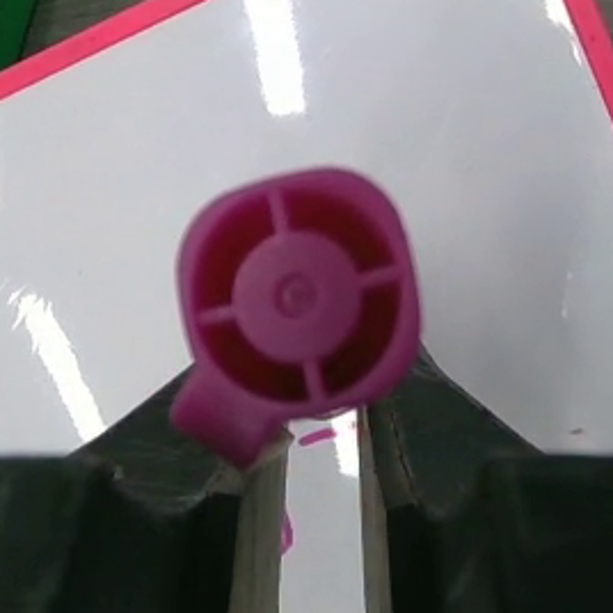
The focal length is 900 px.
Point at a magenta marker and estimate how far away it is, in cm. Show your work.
Position in the image: (298, 287)
Endpoints: (294, 417), (305, 172)
Apparent size = √((305 − 294)² + (417 − 172)²) = 245 px
True size ≈ 1.8 cm
Distance = focal length × true size / apparent size = 900 × 1.8 / 245 = 6.6 cm
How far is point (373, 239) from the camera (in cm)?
7.0
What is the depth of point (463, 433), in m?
0.09
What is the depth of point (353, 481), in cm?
19.3
